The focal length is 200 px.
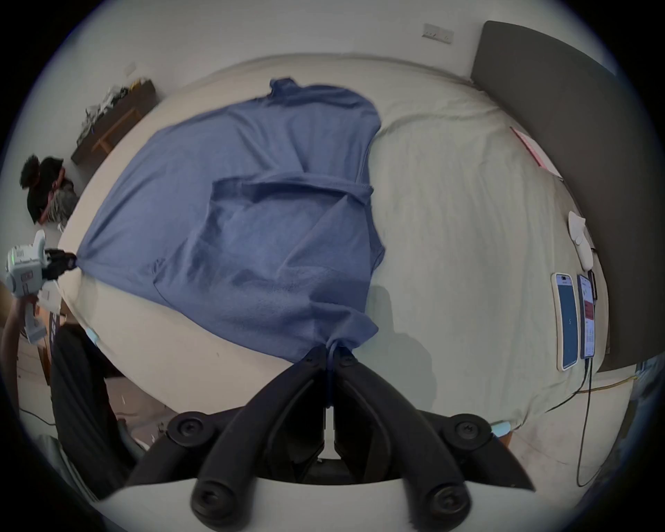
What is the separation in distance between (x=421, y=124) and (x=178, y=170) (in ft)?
1.56

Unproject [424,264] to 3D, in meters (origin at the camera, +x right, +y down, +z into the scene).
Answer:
(0.097, -0.002, 0.193)

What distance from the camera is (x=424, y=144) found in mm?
268

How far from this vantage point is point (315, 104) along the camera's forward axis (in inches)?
12.45

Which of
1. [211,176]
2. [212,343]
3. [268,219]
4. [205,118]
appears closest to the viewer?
[212,343]

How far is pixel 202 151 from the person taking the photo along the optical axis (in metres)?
0.28

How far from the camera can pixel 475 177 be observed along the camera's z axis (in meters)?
0.24

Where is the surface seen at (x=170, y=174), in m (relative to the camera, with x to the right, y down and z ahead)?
(-0.311, -0.176, 0.263)

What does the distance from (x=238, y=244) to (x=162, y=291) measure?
116mm

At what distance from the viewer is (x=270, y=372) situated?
0.503 feet

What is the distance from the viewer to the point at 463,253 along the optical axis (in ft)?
0.65

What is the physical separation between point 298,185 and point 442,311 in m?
0.21

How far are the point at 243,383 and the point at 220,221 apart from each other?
0.18 m

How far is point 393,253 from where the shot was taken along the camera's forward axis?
19.8 centimetres

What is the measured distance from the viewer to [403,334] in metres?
0.17

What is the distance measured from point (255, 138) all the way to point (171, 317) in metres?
0.31

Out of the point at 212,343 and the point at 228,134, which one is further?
the point at 228,134

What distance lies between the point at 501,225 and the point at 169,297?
44.0 centimetres

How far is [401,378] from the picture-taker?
0.509ft

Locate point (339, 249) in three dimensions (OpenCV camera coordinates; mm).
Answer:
(6, -15, 183)

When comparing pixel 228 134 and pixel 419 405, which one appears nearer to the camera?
pixel 419 405

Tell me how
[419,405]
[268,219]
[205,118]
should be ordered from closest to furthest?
1. [419,405]
2. [268,219]
3. [205,118]

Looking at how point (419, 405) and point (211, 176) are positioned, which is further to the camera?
point (211, 176)
